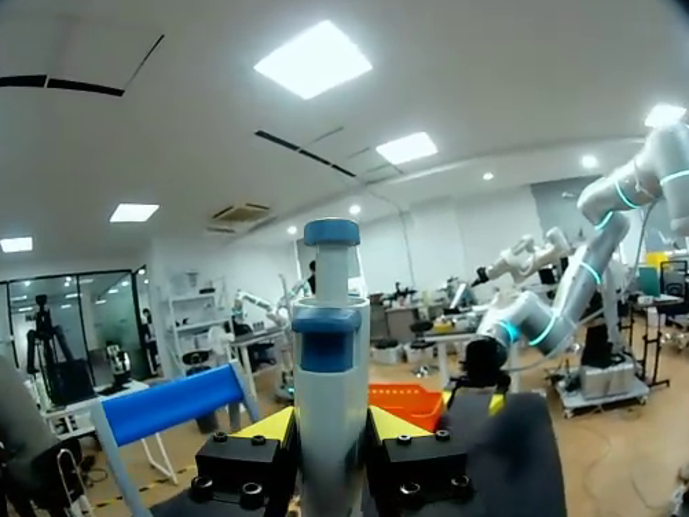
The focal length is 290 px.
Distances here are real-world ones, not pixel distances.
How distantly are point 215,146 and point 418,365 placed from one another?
3456 millimetres

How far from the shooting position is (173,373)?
3983mm

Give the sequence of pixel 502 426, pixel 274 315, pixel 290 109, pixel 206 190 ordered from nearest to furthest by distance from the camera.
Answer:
pixel 502 426, pixel 290 109, pixel 274 315, pixel 206 190

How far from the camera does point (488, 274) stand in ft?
5.819

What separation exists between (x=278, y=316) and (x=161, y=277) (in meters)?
2.662

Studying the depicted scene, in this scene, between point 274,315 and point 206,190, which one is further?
point 206,190

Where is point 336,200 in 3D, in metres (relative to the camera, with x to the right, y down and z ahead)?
(-0.121, -0.910, 4.476)

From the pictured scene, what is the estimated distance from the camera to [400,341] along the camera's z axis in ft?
13.507

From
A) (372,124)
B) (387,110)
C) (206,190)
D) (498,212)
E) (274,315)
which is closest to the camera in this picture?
(387,110)

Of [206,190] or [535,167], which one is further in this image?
[535,167]

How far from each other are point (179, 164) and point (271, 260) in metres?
4.016

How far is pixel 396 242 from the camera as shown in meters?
5.725

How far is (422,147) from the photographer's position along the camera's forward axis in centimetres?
311.1

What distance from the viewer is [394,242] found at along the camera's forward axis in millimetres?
5751

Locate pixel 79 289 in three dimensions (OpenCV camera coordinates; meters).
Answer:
(-4.927, 0.351, 3.750)

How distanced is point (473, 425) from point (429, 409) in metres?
0.144

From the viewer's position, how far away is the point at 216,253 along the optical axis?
204.81 inches

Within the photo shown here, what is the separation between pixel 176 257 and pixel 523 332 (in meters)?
5.157

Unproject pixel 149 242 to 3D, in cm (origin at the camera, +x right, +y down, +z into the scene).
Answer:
(-343.0, -39.8, 435.0)

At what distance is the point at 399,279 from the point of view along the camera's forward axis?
5653 mm

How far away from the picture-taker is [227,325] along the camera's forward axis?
15.948 ft

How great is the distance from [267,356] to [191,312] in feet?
5.138

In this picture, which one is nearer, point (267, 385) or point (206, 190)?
point (206, 190)
